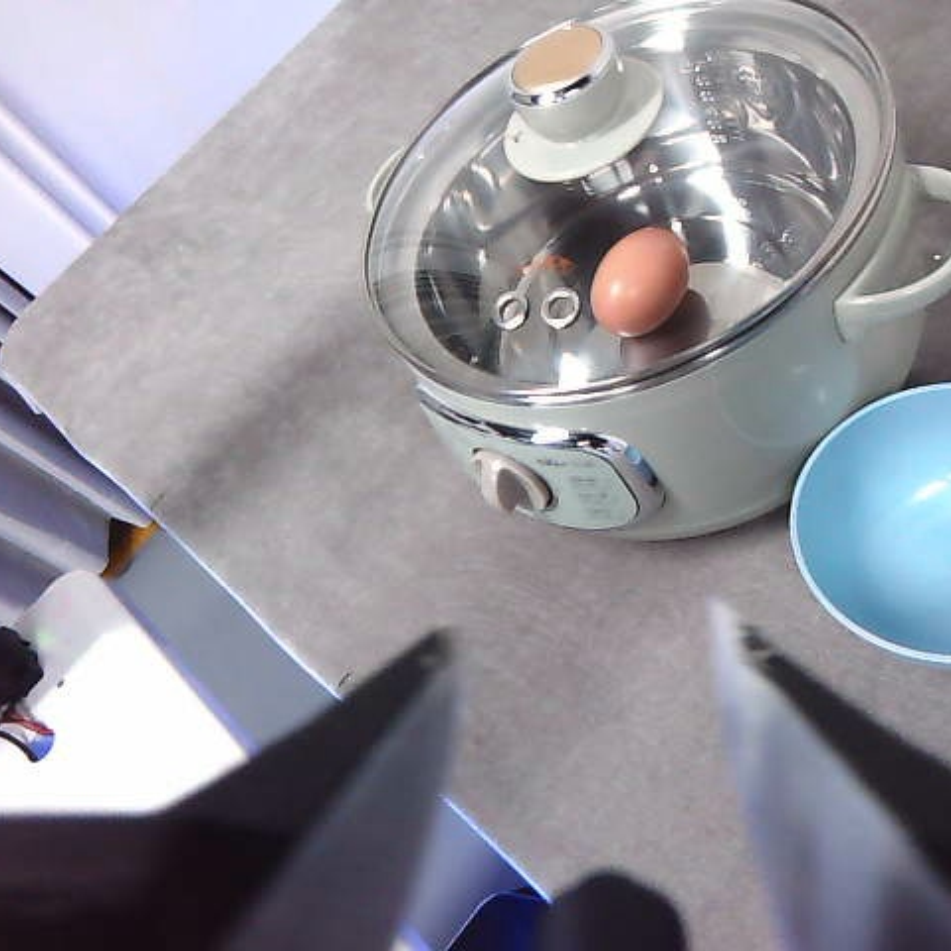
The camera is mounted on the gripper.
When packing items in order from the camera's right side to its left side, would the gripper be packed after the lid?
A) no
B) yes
B
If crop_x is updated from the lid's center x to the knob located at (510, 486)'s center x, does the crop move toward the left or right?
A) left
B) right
A
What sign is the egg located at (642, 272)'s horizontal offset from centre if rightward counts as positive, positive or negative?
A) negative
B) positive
B
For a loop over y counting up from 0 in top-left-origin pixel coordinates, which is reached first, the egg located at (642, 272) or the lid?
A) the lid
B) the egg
A
